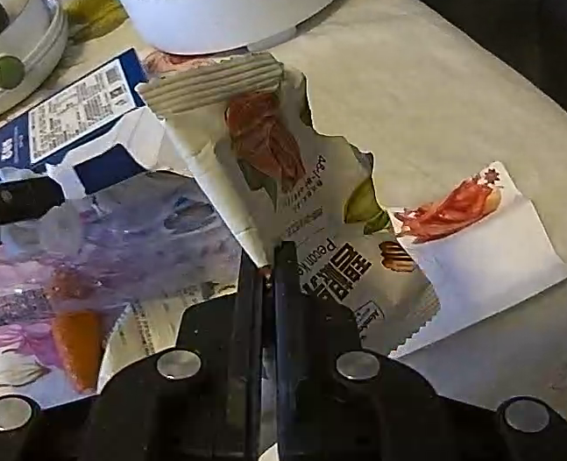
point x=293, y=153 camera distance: 14.4 cm
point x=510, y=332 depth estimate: 22.7 cm
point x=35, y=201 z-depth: 22.4 cm
